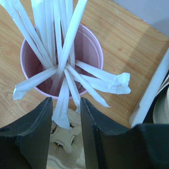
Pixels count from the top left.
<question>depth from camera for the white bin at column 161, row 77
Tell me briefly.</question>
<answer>I'd estimate 26.6 centimeters.</answer>
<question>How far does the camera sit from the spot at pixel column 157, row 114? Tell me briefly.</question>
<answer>Its depth is about 32.0 centimeters.</answer>
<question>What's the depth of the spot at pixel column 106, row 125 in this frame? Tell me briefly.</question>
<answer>Roughly 8.2 centimeters from the viewpoint.</answer>
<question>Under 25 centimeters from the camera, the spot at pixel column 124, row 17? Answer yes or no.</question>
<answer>No.</answer>
